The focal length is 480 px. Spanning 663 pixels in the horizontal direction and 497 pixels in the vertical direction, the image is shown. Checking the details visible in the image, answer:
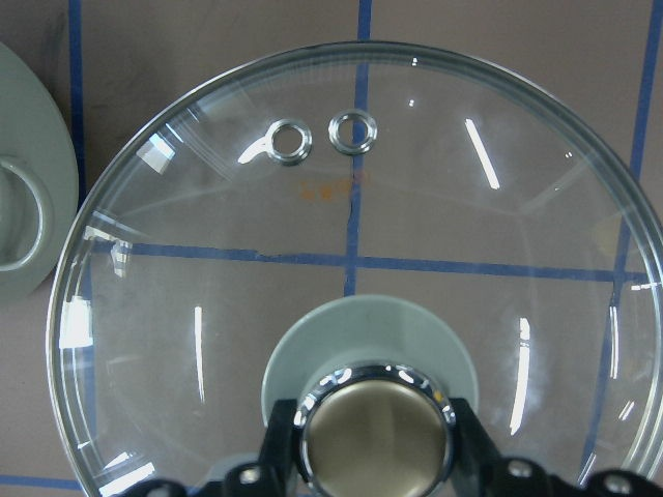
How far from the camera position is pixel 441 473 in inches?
5.08

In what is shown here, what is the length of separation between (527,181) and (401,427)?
29.3 centimetres

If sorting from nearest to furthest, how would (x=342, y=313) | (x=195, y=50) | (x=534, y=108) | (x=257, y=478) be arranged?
(x=257, y=478), (x=342, y=313), (x=534, y=108), (x=195, y=50)

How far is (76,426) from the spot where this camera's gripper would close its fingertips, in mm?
124

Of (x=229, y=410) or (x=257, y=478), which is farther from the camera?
(x=229, y=410)

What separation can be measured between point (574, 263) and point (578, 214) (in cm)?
4.4

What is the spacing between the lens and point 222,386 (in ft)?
1.356

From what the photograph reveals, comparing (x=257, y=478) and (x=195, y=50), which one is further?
(x=195, y=50)

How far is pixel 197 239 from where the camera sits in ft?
1.330

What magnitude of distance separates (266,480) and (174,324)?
317 mm

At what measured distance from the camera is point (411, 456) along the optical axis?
128mm

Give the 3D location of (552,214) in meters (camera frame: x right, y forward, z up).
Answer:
(0.171, 0.382, 0.024)

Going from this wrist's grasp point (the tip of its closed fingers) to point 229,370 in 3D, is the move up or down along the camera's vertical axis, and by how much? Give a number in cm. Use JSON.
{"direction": "down", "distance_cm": 4.8}

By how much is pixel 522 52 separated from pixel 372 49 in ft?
0.878

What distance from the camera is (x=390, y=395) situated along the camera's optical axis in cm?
12.7

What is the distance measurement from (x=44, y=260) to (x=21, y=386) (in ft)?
0.529

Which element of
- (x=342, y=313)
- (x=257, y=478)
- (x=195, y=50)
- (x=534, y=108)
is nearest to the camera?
(x=257, y=478)

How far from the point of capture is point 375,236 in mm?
416

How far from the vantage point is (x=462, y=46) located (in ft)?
1.270

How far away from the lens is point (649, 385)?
19.7cm

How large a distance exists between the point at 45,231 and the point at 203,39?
19.9 cm

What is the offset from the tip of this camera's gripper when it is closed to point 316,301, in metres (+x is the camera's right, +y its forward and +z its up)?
(-0.030, 0.268, 0.010)

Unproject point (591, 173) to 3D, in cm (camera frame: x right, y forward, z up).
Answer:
(9.6, 18.2, 2.7)

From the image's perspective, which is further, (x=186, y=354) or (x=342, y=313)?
(x=186, y=354)

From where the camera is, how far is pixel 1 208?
29.6 centimetres

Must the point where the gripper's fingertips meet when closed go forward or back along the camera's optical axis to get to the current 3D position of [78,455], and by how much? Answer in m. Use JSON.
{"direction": "forward", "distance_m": 0.034}

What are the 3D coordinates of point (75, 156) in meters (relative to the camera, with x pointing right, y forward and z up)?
(-0.207, 0.376, 0.070)
